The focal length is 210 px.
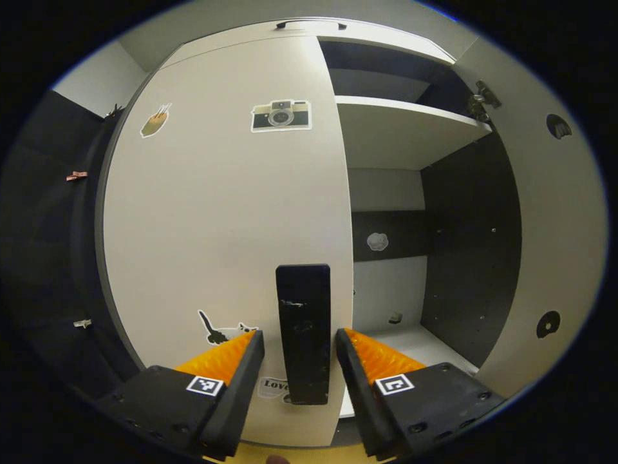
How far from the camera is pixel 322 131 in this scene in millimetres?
147

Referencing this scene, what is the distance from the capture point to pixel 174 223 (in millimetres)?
144

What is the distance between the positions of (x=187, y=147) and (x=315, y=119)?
0.114 meters

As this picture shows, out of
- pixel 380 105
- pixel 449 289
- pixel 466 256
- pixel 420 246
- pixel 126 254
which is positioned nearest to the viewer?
pixel 126 254

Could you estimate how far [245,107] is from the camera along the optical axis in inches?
5.79

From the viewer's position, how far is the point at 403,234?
0.455 m

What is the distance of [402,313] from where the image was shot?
17.96 inches

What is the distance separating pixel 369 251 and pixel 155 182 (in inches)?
16.98

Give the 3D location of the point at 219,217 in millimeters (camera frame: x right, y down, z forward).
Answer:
(-67, -13, 145)

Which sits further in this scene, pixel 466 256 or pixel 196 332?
pixel 466 256

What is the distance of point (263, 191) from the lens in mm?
146

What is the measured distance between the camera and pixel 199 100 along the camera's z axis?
0.482ft

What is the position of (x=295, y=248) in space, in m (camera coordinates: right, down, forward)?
(-0.010, 0.013, 0.145)

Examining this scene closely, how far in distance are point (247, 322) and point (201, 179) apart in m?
0.136

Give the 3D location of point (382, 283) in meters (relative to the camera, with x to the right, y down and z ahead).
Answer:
(0.176, 0.140, 0.457)

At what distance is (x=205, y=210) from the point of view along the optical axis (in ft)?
0.475

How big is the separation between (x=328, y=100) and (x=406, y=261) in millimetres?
432

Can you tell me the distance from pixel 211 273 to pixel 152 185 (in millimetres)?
108

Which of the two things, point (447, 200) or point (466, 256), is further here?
point (447, 200)

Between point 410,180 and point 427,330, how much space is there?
428 mm

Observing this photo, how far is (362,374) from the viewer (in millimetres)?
70

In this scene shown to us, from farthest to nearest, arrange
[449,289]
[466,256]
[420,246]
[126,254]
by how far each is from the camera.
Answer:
[420,246] → [449,289] → [466,256] → [126,254]

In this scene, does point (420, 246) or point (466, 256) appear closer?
point (466, 256)
